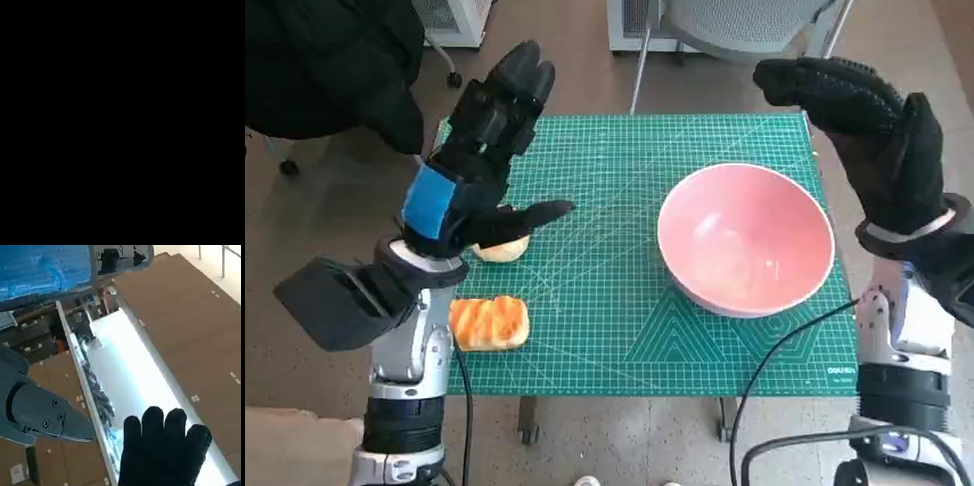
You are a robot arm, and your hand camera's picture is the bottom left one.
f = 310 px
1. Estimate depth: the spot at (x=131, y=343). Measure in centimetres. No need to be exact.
311 cm
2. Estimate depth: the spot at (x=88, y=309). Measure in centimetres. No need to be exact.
334 cm
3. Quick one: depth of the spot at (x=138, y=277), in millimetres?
3240 mm
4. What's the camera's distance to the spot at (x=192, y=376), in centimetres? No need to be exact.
233 cm
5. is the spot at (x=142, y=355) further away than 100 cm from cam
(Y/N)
Y
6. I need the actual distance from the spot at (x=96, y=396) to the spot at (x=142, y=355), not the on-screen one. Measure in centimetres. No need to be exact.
61 cm
